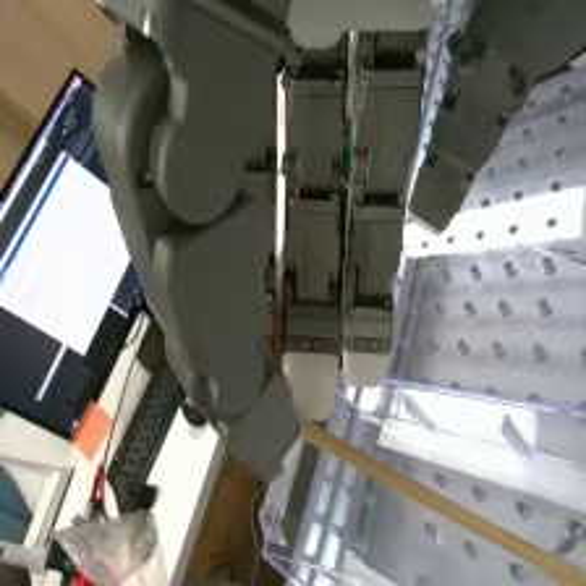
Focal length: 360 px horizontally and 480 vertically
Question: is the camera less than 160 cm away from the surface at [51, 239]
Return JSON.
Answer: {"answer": true}

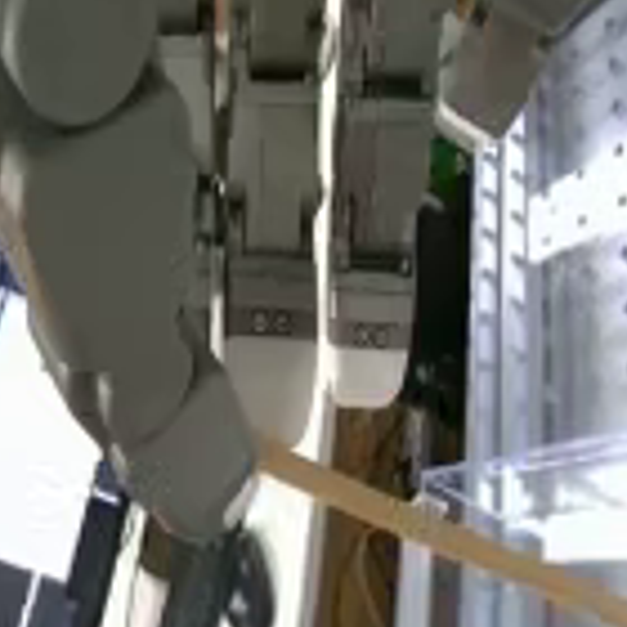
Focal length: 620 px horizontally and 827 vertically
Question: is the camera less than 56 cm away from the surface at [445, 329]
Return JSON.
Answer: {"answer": false}

